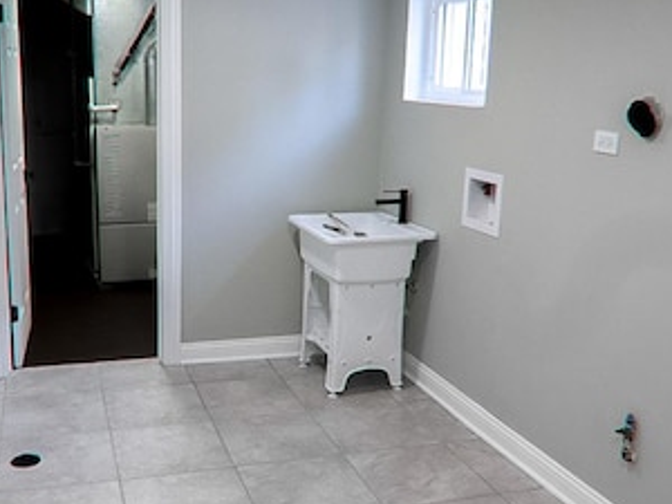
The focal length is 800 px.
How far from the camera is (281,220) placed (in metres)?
4.23

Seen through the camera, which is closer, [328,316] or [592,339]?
[592,339]

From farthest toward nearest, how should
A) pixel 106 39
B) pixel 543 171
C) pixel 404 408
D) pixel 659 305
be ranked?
pixel 106 39 → pixel 404 408 → pixel 543 171 → pixel 659 305

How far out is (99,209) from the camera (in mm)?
5437

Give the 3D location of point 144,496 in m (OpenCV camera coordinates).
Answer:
(-0.70, 0.89, 2.88)

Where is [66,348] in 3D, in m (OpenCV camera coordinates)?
(-1.49, 0.53, 4.32)

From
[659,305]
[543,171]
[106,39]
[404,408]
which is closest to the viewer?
[659,305]

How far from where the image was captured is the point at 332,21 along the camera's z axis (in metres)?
4.10

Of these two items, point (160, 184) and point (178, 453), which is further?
point (160, 184)

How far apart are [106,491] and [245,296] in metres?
1.55

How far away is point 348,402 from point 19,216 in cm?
196

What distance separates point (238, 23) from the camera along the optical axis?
154 inches

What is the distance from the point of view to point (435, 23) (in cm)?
400

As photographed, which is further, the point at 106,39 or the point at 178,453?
the point at 106,39

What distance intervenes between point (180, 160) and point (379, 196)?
1089mm

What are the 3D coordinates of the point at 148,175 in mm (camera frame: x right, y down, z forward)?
(-1302, -527, 5480)

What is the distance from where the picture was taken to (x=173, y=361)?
13.7 feet

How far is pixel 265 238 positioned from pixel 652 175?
2.14 meters

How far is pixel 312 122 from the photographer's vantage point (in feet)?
13.7

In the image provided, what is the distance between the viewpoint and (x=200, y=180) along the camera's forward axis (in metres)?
4.03

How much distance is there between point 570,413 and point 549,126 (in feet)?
3.46

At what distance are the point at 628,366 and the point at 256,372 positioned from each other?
78.7 inches

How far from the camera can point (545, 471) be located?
314 centimetres
